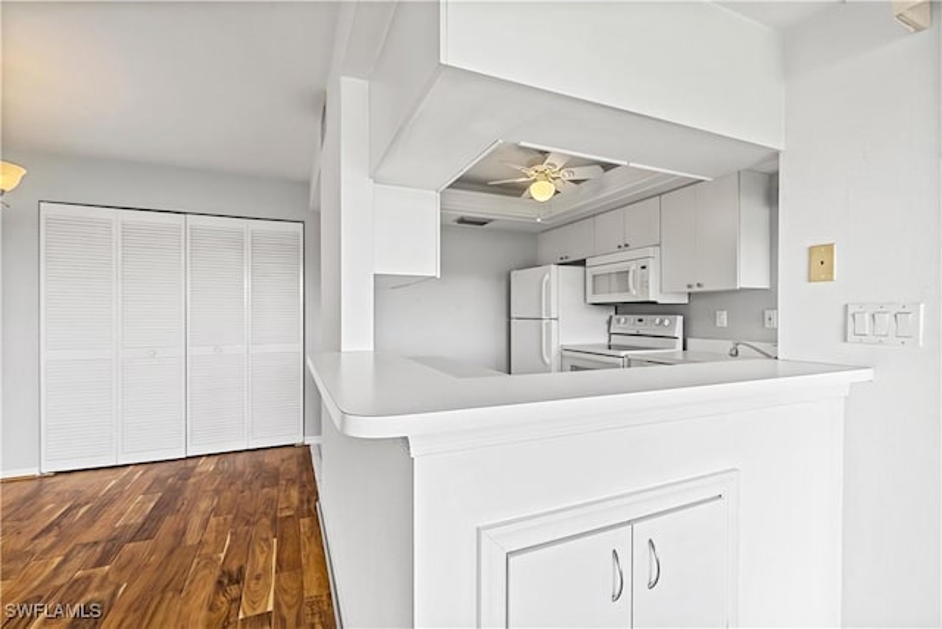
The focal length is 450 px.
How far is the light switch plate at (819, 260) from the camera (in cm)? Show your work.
Edges: (821, 244), (821, 282)
Actual span ≈ 13.6 cm
Apparent span = 282 − 244 = 38 px
Depth = focal length × actual span / apparent span = 450 × 13.6 / 38 = 161.1 cm
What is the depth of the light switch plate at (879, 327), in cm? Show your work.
Edges: (845, 324), (923, 324)
Actual span ≈ 24.8 cm
Apparent span = 923 − 845 = 78 px
Depth = focal length × actual span / apparent span = 450 × 24.8 / 78 = 143.1 cm
